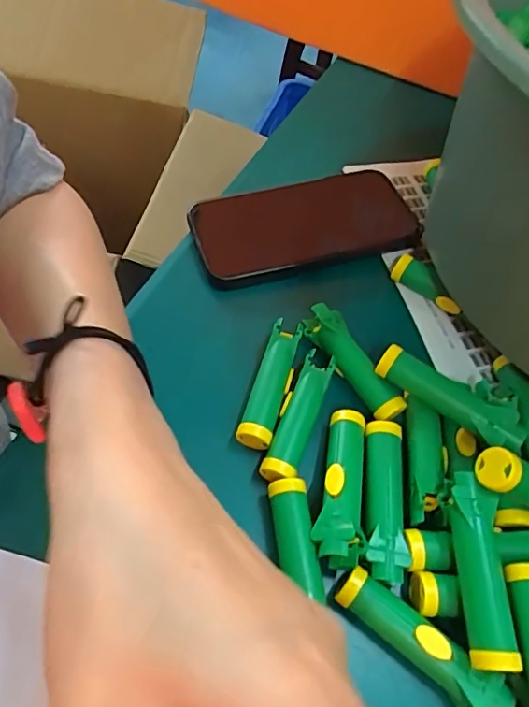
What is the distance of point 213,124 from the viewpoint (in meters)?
0.824

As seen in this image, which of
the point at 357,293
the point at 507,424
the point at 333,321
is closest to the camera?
the point at 507,424

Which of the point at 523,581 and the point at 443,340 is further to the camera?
the point at 443,340

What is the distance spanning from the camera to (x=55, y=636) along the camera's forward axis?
0.124 meters

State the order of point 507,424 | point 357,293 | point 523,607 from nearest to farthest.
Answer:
point 523,607 → point 507,424 → point 357,293

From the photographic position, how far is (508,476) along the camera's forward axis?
0.808ft

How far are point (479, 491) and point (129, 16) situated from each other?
0.907m

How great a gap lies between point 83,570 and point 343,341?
22.3 centimetres

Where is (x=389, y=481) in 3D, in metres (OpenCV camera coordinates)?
(0.065, 0.066, 0.282)

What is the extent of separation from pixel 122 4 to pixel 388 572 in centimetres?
94.1

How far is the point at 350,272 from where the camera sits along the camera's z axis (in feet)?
1.249

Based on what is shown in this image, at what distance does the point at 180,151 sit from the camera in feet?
2.780

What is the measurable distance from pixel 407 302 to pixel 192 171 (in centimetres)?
59.6

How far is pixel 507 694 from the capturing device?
0.236 metres

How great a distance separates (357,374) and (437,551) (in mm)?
102

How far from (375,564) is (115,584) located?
6.42 inches

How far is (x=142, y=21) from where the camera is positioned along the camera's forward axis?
83.2cm

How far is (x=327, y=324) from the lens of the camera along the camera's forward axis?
32.7 centimetres

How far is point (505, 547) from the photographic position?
10.63 inches

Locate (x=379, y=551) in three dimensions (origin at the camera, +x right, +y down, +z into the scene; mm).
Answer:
(55, 94, 259)

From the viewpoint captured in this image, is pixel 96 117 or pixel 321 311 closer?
pixel 321 311

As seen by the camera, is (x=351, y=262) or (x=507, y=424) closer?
(x=507, y=424)

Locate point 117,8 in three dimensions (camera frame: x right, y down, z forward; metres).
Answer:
(-0.244, -0.573, 0.836)
